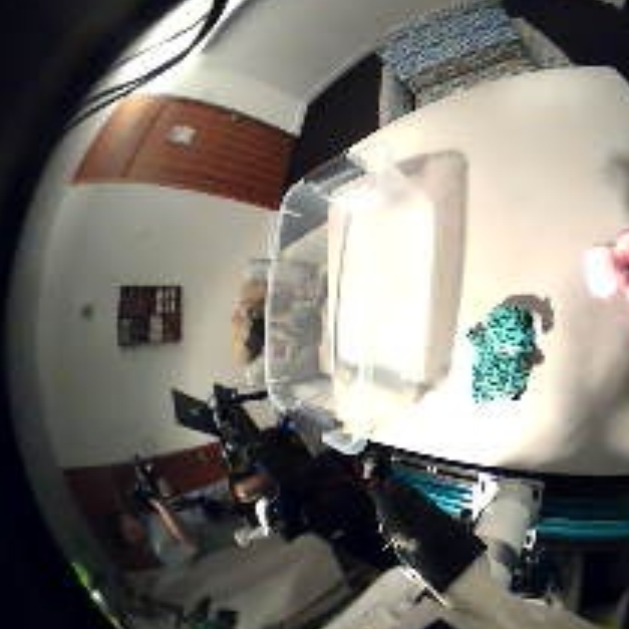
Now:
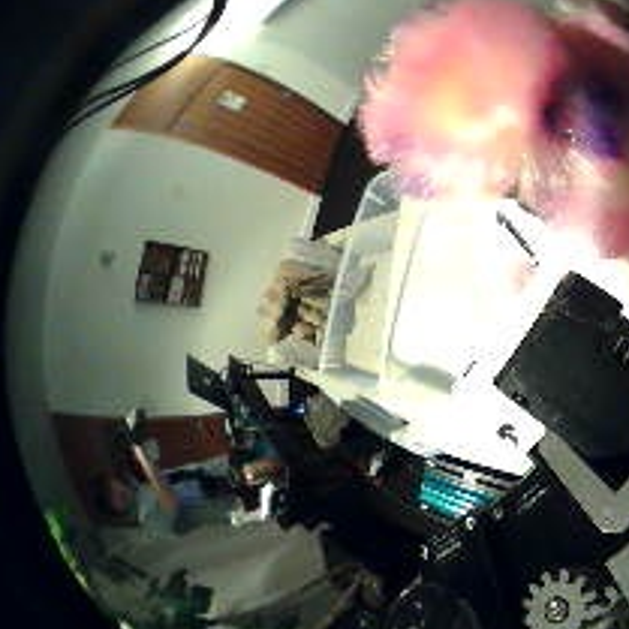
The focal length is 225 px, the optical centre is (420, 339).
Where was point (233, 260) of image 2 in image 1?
[206, 289]
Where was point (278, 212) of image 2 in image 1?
[243, 235]
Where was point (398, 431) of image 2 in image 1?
[332, 433]
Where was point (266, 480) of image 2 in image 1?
[259, 496]
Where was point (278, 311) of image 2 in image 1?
[245, 333]
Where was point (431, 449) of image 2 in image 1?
[352, 448]
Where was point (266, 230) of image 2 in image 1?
[233, 254]
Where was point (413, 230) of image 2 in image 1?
[341, 230]
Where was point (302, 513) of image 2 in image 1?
[302, 523]
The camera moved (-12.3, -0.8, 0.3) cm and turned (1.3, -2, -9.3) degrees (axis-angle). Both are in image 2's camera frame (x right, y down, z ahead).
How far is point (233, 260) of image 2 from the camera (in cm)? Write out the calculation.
In image 1: (206, 289)
Lens distortion: too large to triangulate
Estimated depth: about 183.9 cm
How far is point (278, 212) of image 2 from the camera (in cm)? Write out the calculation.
In image 1: (243, 235)
Lens distortion: too large to triangulate
Estimated depth: about 209.7 cm
